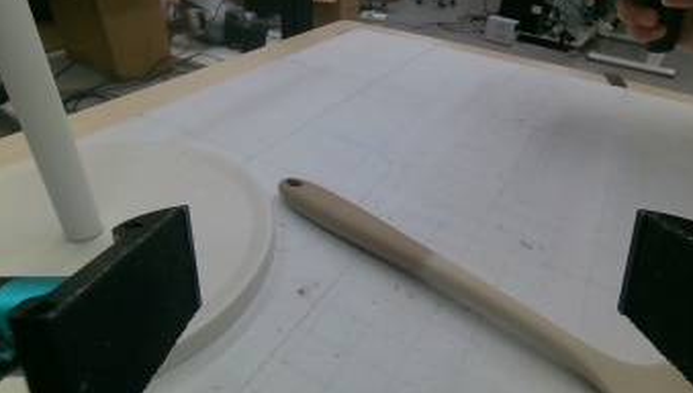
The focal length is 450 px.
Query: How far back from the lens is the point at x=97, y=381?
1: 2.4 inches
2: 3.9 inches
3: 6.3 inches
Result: 1
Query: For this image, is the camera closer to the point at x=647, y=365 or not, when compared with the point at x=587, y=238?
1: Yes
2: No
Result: 1
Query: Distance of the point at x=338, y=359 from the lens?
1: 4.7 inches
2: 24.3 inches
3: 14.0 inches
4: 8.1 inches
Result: 4
